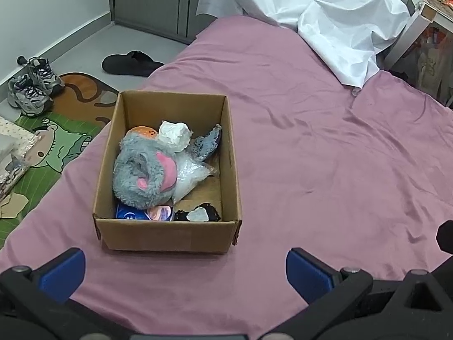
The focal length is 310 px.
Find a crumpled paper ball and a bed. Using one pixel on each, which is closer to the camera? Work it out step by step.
Crumpled paper ball: pixel (174, 136), depth ≈ 41.3 cm
Bed: pixel (337, 165), depth ≈ 46.6 cm
Comparison: 41.3 < 46.6
Closer to the camera: crumpled paper ball
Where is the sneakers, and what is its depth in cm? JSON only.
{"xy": [34, 88], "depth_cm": 110.1}
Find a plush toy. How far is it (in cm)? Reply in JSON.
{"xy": [142, 171], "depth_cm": 37.0}
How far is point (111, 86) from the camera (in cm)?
125.6
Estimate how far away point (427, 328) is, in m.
0.051
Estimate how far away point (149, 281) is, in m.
0.358
